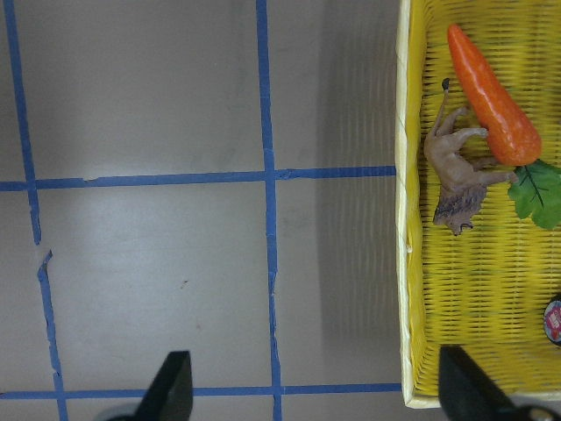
What's the spatial distance between the surface at x=106, y=195 and the surface at x=382, y=300? I need it in millimetres.
Answer:
Approx. 306 millimetres
In this picture, how far from the camera is the surface at x=498, y=170? I need it in millimetres.
Answer:
Approx. 393 millimetres
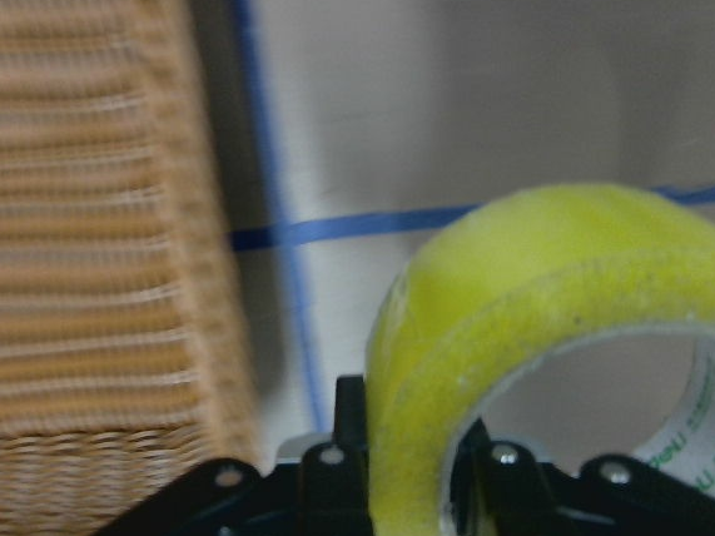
What's the spatial distance between the surface at x=243, y=411 and the surface at x=589, y=480? I need it in millimetres.
Answer:
Approx. 165 millimetres
In this picture, how far from the camera is the surface at x=566, y=159? I need it in millimetres.
Answer:
Approx. 274 millimetres
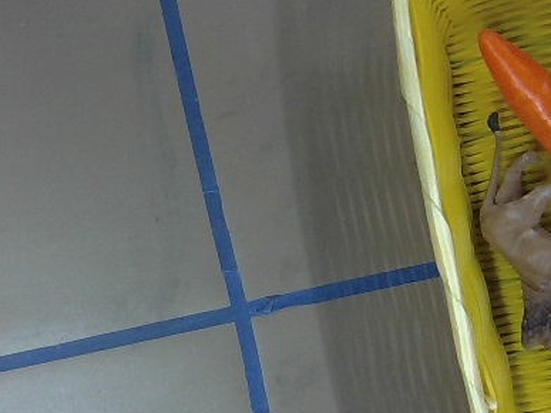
What's the spatial distance between the surface at x=274, y=247 and the surface at x=131, y=118? I need it in millimetres.
Answer:
Approx. 117 millimetres
In this picture, how far from the camera is the surface at x=449, y=187? I need it in millimetres.
Answer:
Approx. 359 millimetres
